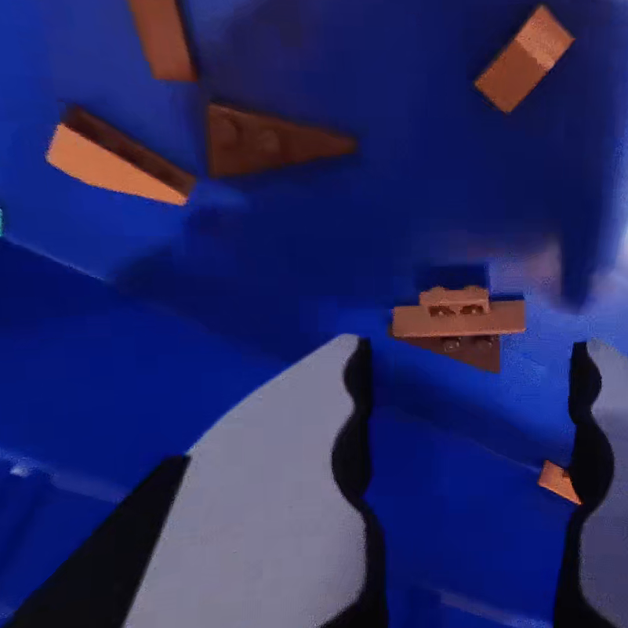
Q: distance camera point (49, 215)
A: Maybe 16.2 cm.
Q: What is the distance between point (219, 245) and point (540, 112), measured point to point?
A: They're about 7.7 cm apart.
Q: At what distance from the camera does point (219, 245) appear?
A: I'd say 15.6 cm.
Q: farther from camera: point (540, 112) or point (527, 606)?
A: Point (527, 606) lies farther out.
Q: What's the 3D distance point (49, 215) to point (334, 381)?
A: 8.3 cm
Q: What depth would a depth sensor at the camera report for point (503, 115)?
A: I'd estimate 11.9 cm.
